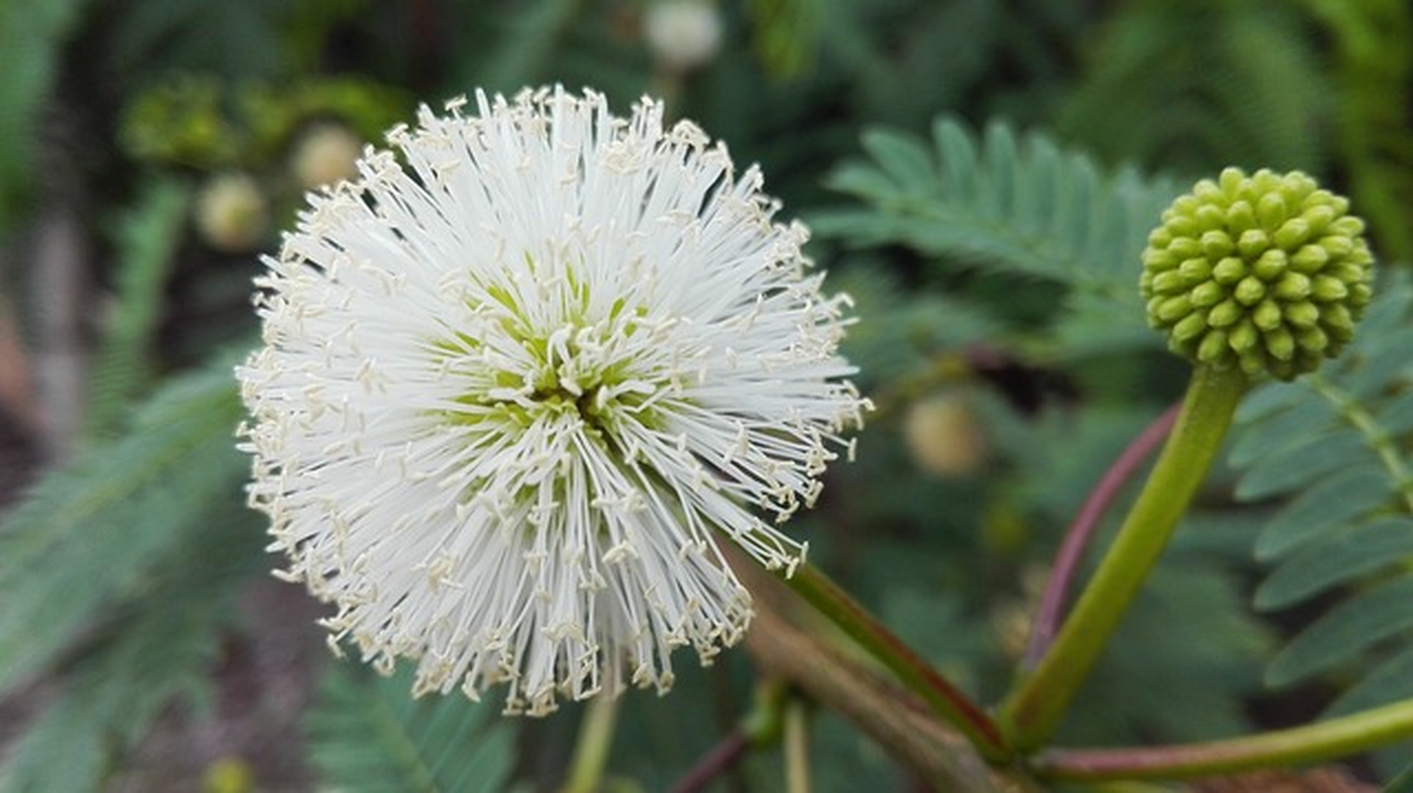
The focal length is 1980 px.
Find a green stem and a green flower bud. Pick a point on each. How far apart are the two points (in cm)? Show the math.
Green stem: pixel (1129, 555), depth ≈ 7.3 cm
Green flower bud: pixel (1257, 272), depth ≈ 7.2 cm
Gap in the image plane ≈ 1.1 cm
Depth gap = 7.3 - 7.2 = 0.1 cm
Straight-line distance = sqrt(gap in the image plane^2 + depth gap^2) = sqrt(1.1^2 + 0.1^2) = 1.1 cm
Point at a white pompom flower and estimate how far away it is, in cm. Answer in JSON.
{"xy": [539, 398], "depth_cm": 7.5}
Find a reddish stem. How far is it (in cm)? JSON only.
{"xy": [1089, 531], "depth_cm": 8.5}
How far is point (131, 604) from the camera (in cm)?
10.6
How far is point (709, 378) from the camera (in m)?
0.07
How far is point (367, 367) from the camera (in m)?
0.07
